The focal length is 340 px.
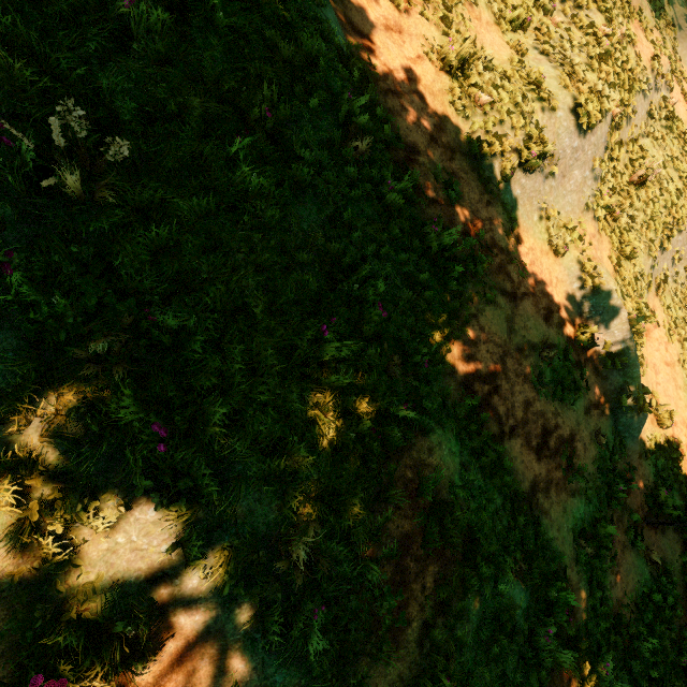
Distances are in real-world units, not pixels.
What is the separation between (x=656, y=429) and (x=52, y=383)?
46.1ft

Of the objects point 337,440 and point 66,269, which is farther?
point 337,440

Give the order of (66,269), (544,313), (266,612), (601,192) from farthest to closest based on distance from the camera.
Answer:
(601,192)
(544,313)
(266,612)
(66,269)

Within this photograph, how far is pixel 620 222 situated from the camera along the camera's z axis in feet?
36.2

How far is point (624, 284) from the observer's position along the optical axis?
10.4m

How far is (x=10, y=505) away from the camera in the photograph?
8.23 ft

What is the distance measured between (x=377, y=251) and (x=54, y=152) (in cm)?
338

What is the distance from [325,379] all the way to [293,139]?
2651mm

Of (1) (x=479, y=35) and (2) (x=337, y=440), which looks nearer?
(2) (x=337, y=440)

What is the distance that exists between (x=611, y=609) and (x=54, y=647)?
9.37 m

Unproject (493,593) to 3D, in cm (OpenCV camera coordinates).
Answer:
(191, 318, 438)

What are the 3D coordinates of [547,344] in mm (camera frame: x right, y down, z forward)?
(4507, 12, 7570)

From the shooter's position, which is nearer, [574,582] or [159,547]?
[159,547]

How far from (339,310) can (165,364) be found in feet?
5.87

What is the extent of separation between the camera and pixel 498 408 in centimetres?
598

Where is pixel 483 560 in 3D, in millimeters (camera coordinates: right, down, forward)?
(1762, 2734, 4320)

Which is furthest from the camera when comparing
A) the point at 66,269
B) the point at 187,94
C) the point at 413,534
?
the point at 413,534

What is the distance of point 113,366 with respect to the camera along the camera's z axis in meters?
2.53

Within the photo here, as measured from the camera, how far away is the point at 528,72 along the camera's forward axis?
819 cm

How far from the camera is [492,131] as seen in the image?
746 cm

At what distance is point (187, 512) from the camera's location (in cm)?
268

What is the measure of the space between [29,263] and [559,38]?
12.8m

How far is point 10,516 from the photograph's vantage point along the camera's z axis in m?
2.50
